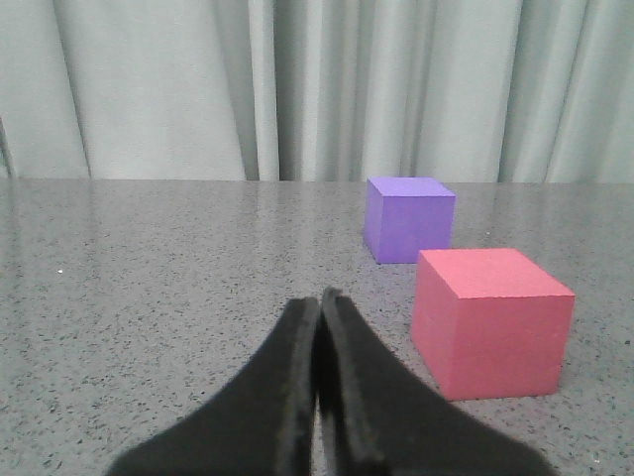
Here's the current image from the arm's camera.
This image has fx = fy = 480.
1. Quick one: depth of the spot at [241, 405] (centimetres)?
7.0
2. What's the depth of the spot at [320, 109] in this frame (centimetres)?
63.0
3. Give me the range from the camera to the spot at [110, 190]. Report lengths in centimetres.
58.1
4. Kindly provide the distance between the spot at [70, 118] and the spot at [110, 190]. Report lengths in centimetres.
10.9
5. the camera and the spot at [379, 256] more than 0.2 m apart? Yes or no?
yes
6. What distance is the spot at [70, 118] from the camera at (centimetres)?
60.3
